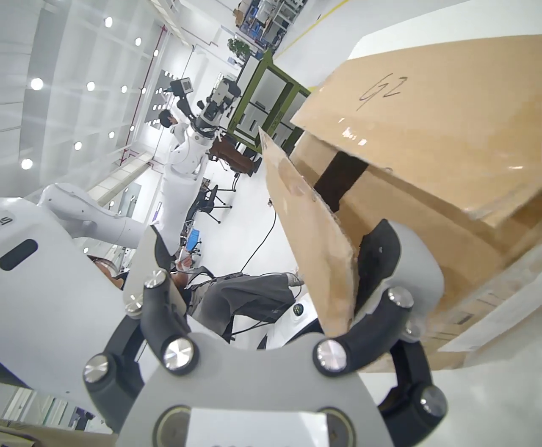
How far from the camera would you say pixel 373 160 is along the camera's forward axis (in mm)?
140

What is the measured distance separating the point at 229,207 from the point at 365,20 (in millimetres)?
3129

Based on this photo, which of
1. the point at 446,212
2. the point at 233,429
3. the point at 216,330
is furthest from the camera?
the point at 216,330

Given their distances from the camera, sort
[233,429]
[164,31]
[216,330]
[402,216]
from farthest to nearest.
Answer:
[164,31], [216,330], [402,216], [233,429]

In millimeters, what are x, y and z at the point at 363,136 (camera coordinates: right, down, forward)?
(86, -67, 162)

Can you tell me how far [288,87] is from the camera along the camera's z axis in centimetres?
168.7

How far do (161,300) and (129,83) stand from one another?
7218mm

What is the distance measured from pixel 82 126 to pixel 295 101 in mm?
5233

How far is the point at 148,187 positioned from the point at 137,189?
28.4 cm

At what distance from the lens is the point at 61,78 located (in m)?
3.589

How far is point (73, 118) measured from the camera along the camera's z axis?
13.774 ft

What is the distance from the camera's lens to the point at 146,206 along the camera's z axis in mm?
5780

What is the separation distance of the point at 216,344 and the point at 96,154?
22.410 ft

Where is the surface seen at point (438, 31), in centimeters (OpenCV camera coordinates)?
(33.8, -35.0, 32.4)

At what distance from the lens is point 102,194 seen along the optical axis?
507.5cm

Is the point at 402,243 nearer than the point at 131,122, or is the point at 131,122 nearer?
the point at 402,243

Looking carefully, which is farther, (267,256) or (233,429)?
(267,256)

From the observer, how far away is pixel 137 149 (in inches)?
234.03

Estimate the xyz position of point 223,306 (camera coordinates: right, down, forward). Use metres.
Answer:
(-0.166, 0.409, 0.940)

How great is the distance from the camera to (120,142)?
577.8 cm

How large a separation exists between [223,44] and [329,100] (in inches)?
277.46

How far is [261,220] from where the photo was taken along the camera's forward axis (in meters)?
2.322

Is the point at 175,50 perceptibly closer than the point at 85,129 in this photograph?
No
